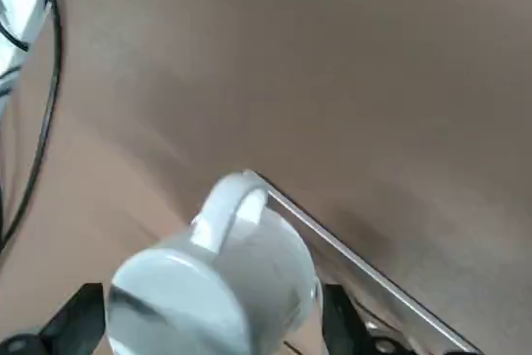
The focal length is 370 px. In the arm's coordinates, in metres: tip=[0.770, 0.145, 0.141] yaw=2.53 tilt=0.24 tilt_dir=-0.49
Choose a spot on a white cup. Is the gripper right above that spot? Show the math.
White cup: at (214, 294)
Going straight down, the gripper lands at: (215, 289)
Gap right in the image ~ 0.006 m
Gap up in the image ~ 0.007 m
Image right, in the arm's axes = (cos(yaw), sin(yaw)) = (cos(2.53), sin(2.53)) = (-0.819, 0.574)
Image up, in the arm's axes = (-sin(yaw), cos(yaw)) = (-0.574, -0.819)
Move = gap right * image right + gap up * image up = 0.006 * (-0.819, 0.574) + 0.007 * (-0.574, -0.819) = (-0.009, -0.002) m
Target = tip + move = (0.770, 0.145) + (-0.009, -0.002) = (0.761, 0.143) m
Distance to move = sqrt((-0.009)**2 + (-0.002)**2) = 0.009 m
Lined up (within 0.02 m)? 0.009 < 0.02, so yes
